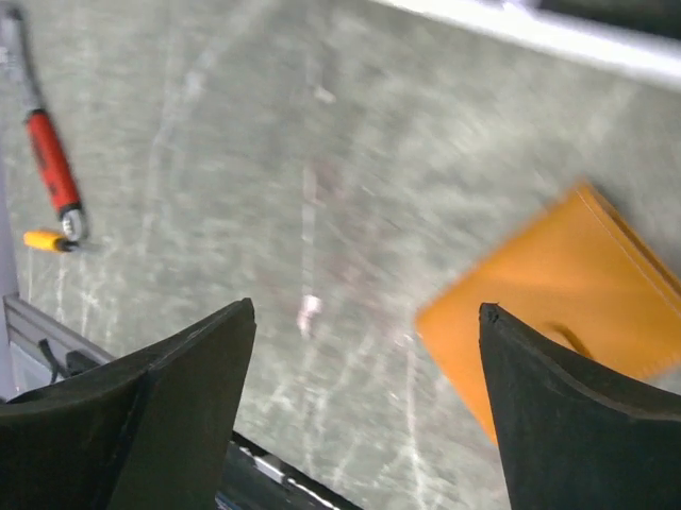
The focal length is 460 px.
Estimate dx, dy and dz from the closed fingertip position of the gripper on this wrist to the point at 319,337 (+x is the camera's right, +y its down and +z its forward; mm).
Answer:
(-20, 34, 147)

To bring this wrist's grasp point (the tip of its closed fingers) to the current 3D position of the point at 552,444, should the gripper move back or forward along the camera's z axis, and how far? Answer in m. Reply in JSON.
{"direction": "back", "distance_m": 0.069}

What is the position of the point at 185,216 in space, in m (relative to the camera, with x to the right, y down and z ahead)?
(-0.118, -0.030, 0.367)

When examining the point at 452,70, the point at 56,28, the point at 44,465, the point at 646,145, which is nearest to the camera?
the point at 44,465

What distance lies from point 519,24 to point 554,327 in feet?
0.38

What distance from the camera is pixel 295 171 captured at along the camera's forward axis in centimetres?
28.5

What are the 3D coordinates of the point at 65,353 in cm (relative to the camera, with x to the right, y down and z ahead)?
(-31.3, 11.2, 55.4)

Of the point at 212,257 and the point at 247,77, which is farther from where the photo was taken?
the point at 212,257

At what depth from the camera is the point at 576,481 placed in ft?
0.23

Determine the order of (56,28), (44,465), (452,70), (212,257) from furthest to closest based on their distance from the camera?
(56,28) > (212,257) > (452,70) > (44,465)

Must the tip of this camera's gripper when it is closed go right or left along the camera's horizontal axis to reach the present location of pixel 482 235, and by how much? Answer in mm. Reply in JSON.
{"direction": "right", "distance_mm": 60}

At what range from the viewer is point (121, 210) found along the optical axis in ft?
1.41

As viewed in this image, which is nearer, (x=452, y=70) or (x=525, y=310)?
(x=525, y=310)

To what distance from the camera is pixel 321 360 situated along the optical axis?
0.979 feet

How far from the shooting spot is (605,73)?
17.1cm

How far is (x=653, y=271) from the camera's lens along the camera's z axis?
0.516ft

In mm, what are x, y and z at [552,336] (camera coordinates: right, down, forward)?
(87, 33, 182)

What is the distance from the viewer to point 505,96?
19.7cm

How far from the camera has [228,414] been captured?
0.419ft

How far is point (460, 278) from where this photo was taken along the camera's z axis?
226mm

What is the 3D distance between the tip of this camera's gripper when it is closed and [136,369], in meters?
0.07

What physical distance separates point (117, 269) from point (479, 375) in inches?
14.51

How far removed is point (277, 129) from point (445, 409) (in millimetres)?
192

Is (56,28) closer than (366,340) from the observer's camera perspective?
No

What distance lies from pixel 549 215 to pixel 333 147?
0.424 feet

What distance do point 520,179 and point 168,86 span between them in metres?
0.27

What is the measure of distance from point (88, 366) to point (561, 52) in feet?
1.74
